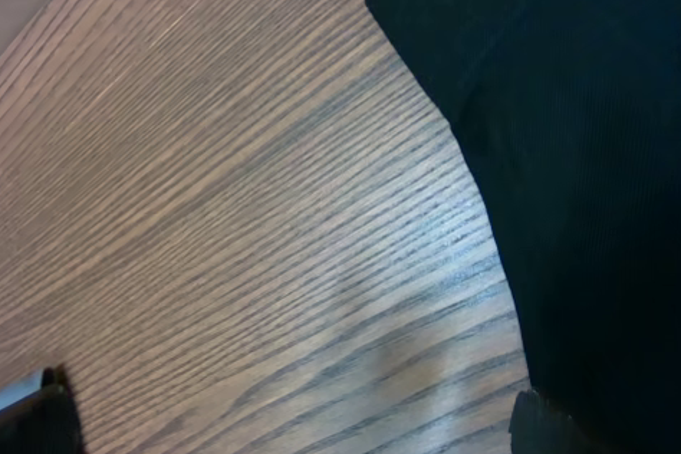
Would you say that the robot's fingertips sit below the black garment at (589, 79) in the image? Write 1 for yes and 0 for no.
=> 1
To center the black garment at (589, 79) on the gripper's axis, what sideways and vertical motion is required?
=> right 0.088 meters / up 0.058 meters
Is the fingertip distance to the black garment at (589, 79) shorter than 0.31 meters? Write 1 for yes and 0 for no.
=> 1
